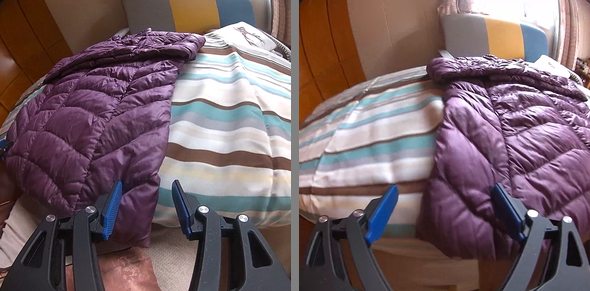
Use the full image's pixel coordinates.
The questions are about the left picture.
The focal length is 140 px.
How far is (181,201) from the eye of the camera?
0.084m

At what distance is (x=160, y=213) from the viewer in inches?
4.94

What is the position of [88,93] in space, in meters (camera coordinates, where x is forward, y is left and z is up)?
(0.216, 0.100, 0.091)

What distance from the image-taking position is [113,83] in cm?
22.2

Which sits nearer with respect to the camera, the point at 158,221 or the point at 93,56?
the point at 158,221

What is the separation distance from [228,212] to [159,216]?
2.84 inches

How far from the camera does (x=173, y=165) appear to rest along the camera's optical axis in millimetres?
143

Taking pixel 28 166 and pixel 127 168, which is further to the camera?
pixel 28 166

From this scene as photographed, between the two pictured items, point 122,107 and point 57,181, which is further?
point 122,107

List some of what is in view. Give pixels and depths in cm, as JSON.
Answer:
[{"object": "purple puffer jacket", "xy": [93, 125], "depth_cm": 18.0}, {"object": "striped duvet", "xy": [247, 134], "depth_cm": 13.2}]

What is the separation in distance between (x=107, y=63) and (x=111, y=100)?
15.9cm

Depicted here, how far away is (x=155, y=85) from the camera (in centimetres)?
19.9

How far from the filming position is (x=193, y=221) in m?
0.067

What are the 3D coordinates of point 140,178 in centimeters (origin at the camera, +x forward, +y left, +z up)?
(12.5, 0.4, -3.1)

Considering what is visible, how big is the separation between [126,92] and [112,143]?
0.096 meters

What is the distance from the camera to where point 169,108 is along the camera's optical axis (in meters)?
0.178

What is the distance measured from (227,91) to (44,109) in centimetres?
36.1

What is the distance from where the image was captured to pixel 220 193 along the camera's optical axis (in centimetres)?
11.5
